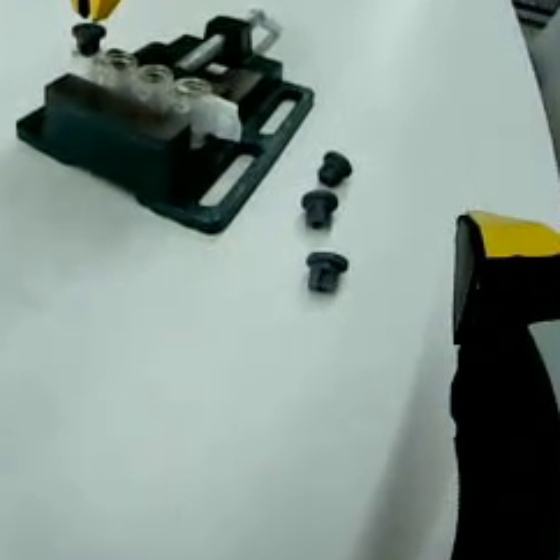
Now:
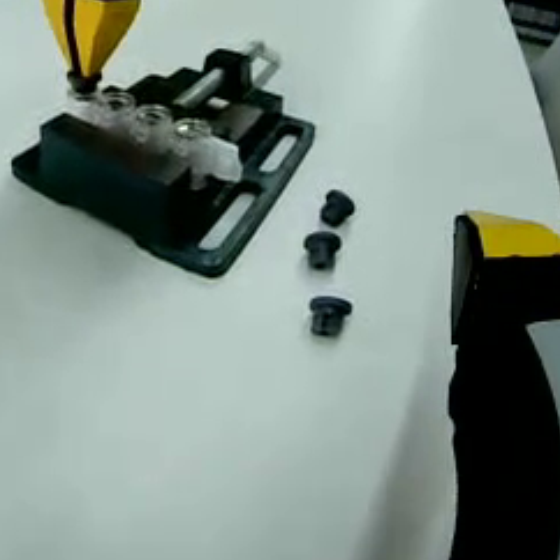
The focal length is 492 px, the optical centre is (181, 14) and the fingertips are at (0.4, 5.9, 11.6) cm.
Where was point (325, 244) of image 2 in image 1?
[322, 202]
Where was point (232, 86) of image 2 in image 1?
[233, 52]
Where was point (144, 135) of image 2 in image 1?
[146, 93]
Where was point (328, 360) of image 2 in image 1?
[325, 318]
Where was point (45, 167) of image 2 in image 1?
[48, 128]
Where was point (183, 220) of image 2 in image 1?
[184, 178]
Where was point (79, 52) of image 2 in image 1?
out of view
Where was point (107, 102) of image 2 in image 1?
[111, 63]
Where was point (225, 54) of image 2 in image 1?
[226, 21]
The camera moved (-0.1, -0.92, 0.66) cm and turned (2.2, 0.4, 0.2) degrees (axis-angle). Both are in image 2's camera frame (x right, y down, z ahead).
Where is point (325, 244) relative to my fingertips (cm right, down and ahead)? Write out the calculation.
Match in image 1: (322, 202)
Lens distortion: too large to triangulate
Depth ≈ 21.0 cm
Right of the camera ≈ 6.9 cm
Down from the camera ≈ 11.0 cm
Offset = (right, down, depth) - fingertips = (6.9, 11.0, 21.0) - (0.4, 5.9, 11.6) = (6.5, 5.1, 9.4) cm
Between the fingers? no
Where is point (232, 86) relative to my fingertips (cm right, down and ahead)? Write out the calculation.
Match in image 1: (233, 52)
Lens distortion: small
Without the rotation = (233, 52) rotated by (-2.2, -0.4, -0.2) degrees = (230, 71)
Shift in y = 71 - 86 = -15 px
Pixels from centre = 71 - 14 = 57 px
Depth = (focal length * move down - pixels from centre * move ahead) / shift = (492 * (-0.92) - 57 * 0.66) / (-15) = (-452.64 - 37.62) / (-15) = -490.26 / (-15) = 32.7 cm
Right of the camera = (x - centre x) * depth / focal length = (232 - 181) * 32.7 / 492 = 3.4 cm
Down from the camera = (y - centre y) * depth / focal length = (86 - 14) * 32.7 / 492 = 4.8 cm
Offset = (right, down, depth) - fingertips = (3.4, 4.8, 32.7) - (0.4, 5.9, 11.6) = (3.0, -1.1, 21.1) cm
Between the fingers? no
